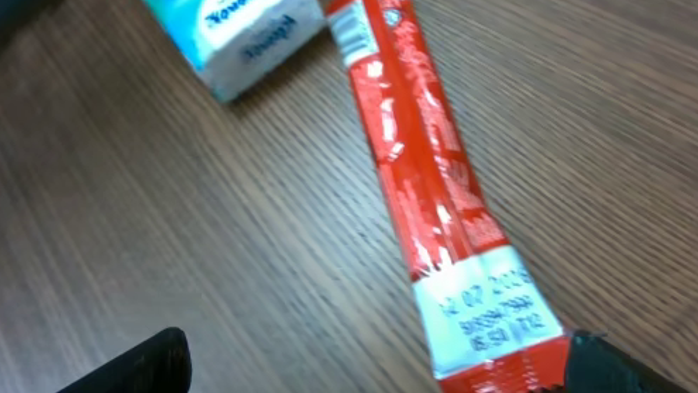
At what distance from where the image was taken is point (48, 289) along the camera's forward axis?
0.553 ft

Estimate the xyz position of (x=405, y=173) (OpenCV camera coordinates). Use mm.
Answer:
(17, -7, 136)

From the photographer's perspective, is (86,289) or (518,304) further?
(86,289)

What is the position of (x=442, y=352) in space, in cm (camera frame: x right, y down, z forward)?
(2.3, 3.9, 11.3)

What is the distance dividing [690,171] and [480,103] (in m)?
0.064

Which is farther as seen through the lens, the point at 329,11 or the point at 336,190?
the point at 329,11

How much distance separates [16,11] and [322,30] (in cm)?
19.1

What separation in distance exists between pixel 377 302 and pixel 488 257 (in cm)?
3.5

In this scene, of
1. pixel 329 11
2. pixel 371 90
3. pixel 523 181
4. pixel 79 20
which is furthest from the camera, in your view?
pixel 79 20

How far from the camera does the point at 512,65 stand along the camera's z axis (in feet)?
0.501

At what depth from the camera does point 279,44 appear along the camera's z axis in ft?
0.567

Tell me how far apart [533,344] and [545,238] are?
0.106ft

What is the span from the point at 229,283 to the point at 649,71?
0.149 m

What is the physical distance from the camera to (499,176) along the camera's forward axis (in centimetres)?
13.7

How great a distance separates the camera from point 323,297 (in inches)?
5.40

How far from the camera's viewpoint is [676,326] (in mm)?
107

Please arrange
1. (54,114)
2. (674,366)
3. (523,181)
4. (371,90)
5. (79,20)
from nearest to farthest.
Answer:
(674,366), (523,181), (371,90), (54,114), (79,20)

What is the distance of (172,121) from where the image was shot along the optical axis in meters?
0.188

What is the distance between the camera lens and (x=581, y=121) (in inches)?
5.38

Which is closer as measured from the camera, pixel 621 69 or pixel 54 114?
pixel 621 69

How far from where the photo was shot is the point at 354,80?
16.0cm

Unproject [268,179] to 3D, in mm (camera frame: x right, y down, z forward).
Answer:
(-28, -6, 161)

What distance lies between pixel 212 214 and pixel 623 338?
0.130 m
